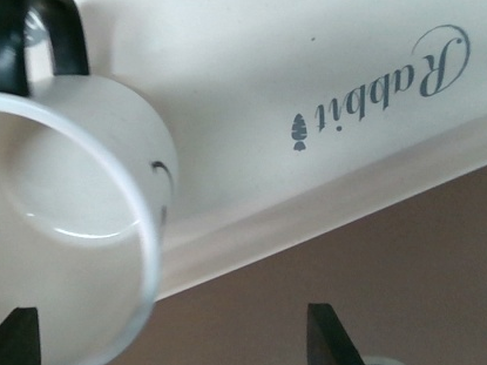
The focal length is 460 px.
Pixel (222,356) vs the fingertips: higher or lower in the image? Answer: In the image, pixel (222,356) appears lower than the fingertips.
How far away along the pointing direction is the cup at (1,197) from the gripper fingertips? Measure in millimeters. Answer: About 37 millimeters along the axis.
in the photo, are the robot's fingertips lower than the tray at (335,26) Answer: Yes.
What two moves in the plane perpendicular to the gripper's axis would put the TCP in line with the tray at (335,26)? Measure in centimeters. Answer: Move 6.6 centimeters right and 10.9 centimeters up.
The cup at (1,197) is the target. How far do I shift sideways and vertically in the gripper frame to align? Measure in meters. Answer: It's 0.078 meters left and 0.035 meters up in the gripper's frame.
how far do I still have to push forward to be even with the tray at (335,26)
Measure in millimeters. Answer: That'd be 39 millimeters.
